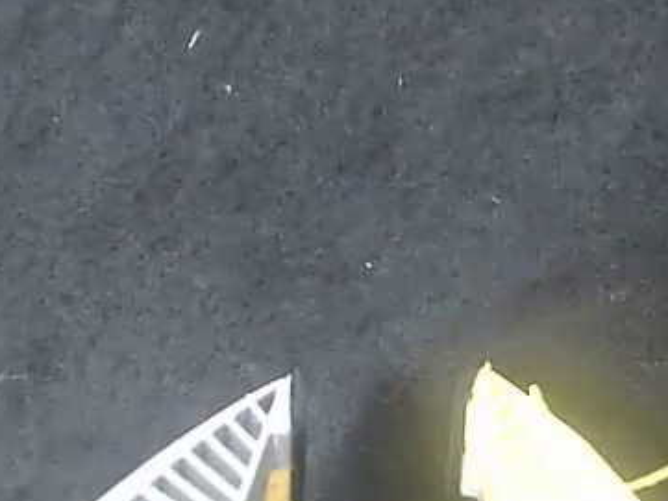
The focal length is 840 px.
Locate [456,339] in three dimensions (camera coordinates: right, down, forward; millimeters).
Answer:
(20, 14, 133)

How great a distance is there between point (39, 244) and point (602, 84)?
0.10 metres

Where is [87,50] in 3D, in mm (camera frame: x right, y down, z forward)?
(-43, -35, 153)

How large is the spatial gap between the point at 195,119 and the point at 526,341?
0.221 feet

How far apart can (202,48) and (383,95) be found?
0.108 feet

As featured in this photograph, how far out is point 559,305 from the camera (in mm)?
131

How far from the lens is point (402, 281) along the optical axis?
0.14 meters

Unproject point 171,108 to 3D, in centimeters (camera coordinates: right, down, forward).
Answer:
(-2.8, -2.4, 14.8)

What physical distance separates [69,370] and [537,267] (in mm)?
80

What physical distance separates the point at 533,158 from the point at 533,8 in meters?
0.03

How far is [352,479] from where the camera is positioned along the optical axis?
134 mm

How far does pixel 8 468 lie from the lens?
0.476ft

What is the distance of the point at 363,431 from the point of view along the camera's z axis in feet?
0.44

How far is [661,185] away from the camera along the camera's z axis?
0.13 m

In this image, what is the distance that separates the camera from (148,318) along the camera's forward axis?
0.473ft

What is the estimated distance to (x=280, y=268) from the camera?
14.0cm

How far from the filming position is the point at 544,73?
0.14 m
